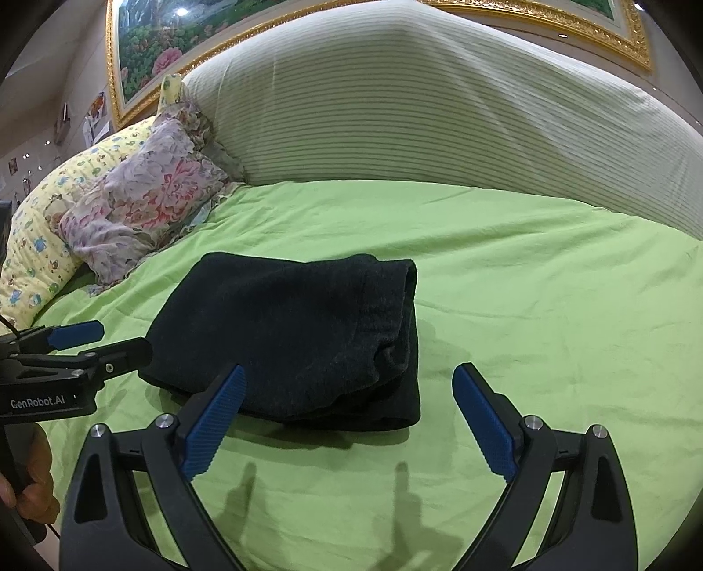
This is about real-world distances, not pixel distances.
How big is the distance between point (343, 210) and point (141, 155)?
473mm

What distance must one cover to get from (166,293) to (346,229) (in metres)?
0.288

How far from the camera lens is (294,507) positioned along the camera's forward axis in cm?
14.1

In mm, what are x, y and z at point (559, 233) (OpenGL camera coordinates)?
(306, 83, -303)

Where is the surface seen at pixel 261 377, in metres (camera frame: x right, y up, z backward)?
(-0.061, -0.059, -0.172)

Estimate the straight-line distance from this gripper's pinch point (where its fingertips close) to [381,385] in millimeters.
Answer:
43

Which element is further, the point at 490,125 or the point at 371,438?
the point at 490,125

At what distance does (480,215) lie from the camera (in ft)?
1.133

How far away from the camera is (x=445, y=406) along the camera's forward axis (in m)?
0.190

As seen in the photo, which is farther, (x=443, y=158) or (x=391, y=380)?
(x=443, y=158)

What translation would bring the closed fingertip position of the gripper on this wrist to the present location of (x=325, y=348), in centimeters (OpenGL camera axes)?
(-1.7, -0.1, -4.4)

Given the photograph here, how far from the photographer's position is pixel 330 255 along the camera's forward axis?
0.347 m

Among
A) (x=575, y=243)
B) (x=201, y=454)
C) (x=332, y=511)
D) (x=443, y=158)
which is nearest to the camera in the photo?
(x=201, y=454)

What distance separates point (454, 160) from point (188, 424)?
1.543 ft

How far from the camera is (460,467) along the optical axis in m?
0.151

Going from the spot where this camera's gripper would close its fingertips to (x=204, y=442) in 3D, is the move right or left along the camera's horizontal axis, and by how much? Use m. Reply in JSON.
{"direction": "left", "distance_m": 0.049}

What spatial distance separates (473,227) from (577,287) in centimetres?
16.5

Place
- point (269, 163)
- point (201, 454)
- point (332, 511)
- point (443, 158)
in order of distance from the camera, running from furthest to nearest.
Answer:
point (269, 163)
point (443, 158)
point (332, 511)
point (201, 454)

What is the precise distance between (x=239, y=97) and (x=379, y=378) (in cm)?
59.3

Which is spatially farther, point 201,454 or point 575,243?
point 575,243

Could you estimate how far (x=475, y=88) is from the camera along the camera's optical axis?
301 millimetres

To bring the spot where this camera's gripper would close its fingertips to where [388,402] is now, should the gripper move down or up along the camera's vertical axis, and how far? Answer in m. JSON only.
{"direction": "down", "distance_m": 0.033}

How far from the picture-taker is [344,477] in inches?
6.20

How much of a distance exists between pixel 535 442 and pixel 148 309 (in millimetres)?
446

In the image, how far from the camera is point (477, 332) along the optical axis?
9.28 inches

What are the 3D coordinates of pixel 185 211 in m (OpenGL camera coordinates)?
(-0.364, 0.176, -0.502)

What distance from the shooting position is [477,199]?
37.1 cm
